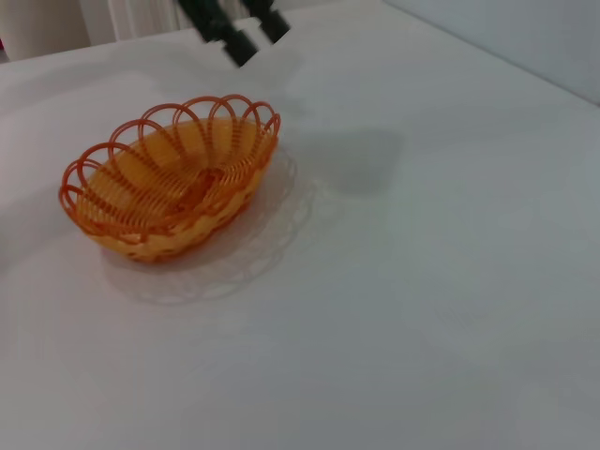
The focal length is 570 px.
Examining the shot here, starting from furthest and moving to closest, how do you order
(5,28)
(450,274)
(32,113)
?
1. (5,28)
2. (32,113)
3. (450,274)

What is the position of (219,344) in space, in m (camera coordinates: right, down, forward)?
(-0.046, 0.064, 0.306)

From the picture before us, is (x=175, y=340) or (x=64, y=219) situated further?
(x=64, y=219)

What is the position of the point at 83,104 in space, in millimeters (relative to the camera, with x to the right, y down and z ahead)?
(-222, -122, 572)

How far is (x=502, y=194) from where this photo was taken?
15.98 inches

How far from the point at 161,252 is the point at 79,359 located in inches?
3.24

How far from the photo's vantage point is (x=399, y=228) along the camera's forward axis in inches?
14.98

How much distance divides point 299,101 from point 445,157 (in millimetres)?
168

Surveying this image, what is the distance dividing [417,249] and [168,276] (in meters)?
0.158

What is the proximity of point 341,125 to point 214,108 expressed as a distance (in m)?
0.119

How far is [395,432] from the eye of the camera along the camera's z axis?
25.8 centimetres

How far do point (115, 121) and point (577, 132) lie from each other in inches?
16.07

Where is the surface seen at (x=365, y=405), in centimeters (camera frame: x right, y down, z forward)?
(2.8, 8.5, 27.1)

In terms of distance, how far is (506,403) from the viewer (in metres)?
0.268

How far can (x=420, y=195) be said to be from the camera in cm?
41.0

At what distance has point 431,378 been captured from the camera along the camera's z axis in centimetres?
28.1

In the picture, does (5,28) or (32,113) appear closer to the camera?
(32,113)

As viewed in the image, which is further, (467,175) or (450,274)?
(467,175)

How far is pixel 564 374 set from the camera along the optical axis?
280 mm

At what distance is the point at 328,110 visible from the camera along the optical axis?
53.3cm

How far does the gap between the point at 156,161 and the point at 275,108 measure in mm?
147

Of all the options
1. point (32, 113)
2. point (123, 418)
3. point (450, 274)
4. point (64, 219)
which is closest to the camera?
point (123, 418)

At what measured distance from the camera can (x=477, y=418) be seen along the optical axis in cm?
26.2
